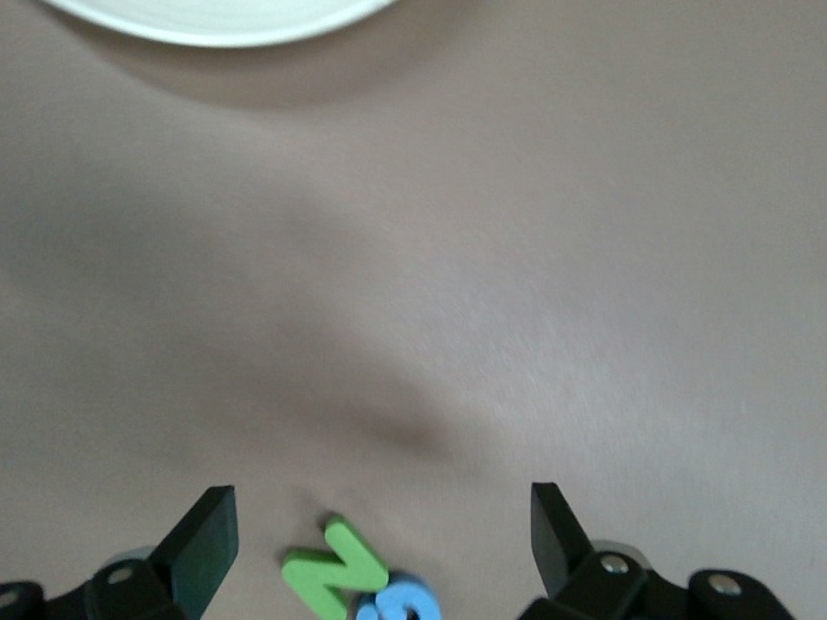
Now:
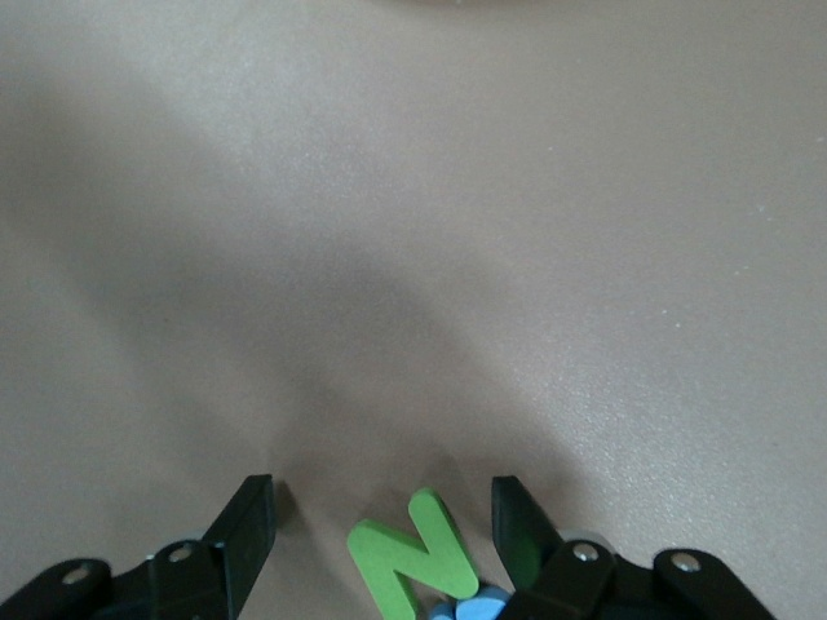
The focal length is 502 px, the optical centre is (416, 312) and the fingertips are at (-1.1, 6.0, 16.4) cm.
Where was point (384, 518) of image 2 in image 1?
[307, 544]
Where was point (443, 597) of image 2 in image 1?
[364, 594]
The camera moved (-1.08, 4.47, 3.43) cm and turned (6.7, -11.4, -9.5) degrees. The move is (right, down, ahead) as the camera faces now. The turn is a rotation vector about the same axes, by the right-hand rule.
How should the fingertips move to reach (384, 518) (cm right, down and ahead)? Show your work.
In image 1: (307, 544)
Lens distortion: small
Corrected for the turn = (307, 544) rotated by (-6.7, 11.4, 9.5) degrees = (362, 597)
Parallax in y = 597 − 518 = 79 px
Pixels from centre = 597 − 312 = 285 px
Depth = (focal length × move down − pixels from centre × move ahead) / parallax = (502 × 4.47 − 285 × 3.43) / 79 = (2243.94 − 977.55) / 79 = 1266.39 / 79 = 16.0 cm
Right of the camera = (x − centre x) × depth / focal length = (384 − 416) × 16.0 / 502 = -1.0 cm
Down from the camera = (y − centre y) × depth / focal length = (518 − 312) × 16.0 / 502 = 6.6 cm
Offset = (right, down, depth) − fingertips = (-1.0, 6.6, 16.0) − (-1.1, 6.0, 16.4) = (0.1, 0.6, -0.4) cm
If I closed now, would that point be between the fingertips? yes
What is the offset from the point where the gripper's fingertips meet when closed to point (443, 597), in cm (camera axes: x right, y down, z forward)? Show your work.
In image 1: (364, 594)
Lens distortion: small
Corrected for the turn = (364, 594) rotated by (-6.7, 11.4, 9.5) degrees = (410, 668)
Parallax in y = 668 − 597 = 71 px
Pixels from centre = 668 − 312 = 356 px
Depth = (focal length × move down − pixels from centre × move ahead) / parallax = (502 × 4.47 − 356 × 3.43) / 71 = (2243.94 − 1221.08) / 71 = 1022.86 / 71 = 14.4 cm
Right of the camera = (x − centre x) × depth / focal length = (443 − 416) × 14.4 / 502 = 0.8 cm
Down from the camera = (y − centre y) × depth / focal length = (597 − 312) × 14.4 / 502 = 8.2 cm
Offset = (right, down, depth) − fingertips = (0.8, 8.2, 14.4) − (-1.1, 6.0, 16.4) = (1.9, 2.2, -2.0) cm
If I closed now, would that point be between the fingertips? no
